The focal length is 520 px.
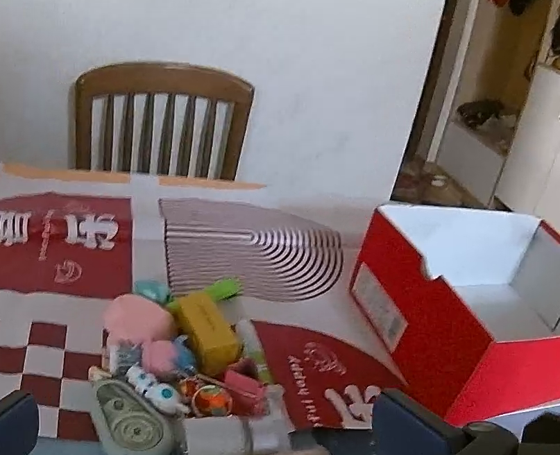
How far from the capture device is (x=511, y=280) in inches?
26.99

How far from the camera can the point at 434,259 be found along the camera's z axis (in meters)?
0.610

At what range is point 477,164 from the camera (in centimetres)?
297.9

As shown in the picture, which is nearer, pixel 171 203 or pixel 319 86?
pixel 171 203

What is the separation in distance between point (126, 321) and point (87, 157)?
0.934m

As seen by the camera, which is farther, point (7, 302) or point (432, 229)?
point (432, 229)

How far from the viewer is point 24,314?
43.0 centimetres

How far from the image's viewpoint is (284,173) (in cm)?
152.9

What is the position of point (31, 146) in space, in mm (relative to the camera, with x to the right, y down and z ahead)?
(-659, -229, 1275)

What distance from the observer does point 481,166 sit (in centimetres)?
293.4

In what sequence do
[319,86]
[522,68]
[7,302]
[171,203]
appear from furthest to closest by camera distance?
[522,68] > [319,86] > [171,203] > [7,302]

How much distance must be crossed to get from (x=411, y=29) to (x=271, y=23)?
41.7cm

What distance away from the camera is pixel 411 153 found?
11.427 ft

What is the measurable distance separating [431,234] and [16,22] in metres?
1.103

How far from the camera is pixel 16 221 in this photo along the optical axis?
533mm

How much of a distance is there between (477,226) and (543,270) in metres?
0.127

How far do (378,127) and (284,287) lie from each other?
3.558 feet

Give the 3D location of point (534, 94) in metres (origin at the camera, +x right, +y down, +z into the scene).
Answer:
(1.379, -0.723, 2.491)

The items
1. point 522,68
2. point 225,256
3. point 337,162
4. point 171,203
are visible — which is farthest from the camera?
point 522,68

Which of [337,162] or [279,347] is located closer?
[279,347]

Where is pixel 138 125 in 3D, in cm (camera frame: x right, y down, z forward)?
(-36.7, -27.3, 132.0)

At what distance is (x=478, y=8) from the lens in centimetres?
289.6

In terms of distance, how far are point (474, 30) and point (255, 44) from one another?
2.251m
